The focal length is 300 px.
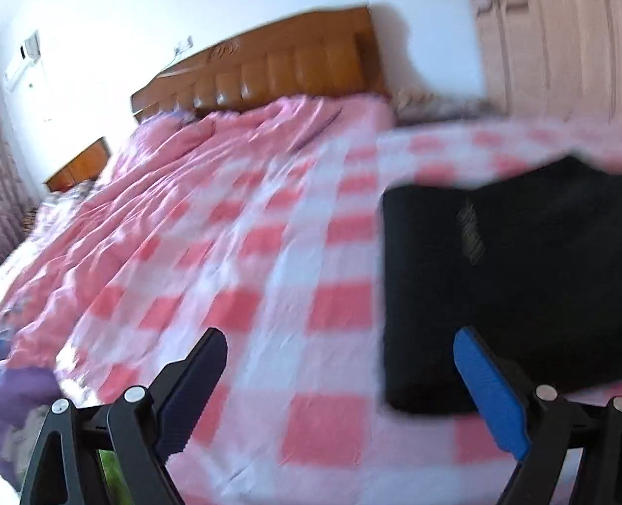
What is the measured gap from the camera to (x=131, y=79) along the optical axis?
173.2 centimetres

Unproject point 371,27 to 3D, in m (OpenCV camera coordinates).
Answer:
(0.295, -1.224, 1.289)

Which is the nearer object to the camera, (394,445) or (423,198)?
(394,445)

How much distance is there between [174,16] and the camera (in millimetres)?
1422

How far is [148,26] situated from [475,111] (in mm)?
2206

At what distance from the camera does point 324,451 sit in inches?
6.43

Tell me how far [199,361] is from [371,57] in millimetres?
1759

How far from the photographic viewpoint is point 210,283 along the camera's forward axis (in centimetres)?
33.8

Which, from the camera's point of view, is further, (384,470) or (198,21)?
(198,21)

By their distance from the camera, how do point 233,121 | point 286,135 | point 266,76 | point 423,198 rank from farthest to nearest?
point 266,76 → point 233,121 → point 286,135 → point 423,198

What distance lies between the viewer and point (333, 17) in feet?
4.238

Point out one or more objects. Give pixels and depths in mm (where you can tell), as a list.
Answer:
- wooden headboard [283,69]: 1467 mm
- pink-and-white checked bed [263,299]: 291 mm
- crumpled pink quilt [224,157]
- black pants [539,280]

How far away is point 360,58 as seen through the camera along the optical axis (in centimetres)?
140.1

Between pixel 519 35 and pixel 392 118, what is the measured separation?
2.387ft

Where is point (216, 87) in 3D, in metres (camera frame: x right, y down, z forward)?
(-0.604, -0.999, 1.599)

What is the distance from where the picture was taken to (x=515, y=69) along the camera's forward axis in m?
0.939

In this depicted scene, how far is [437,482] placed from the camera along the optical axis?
0.126 metres

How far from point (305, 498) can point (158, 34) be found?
241.5 cm
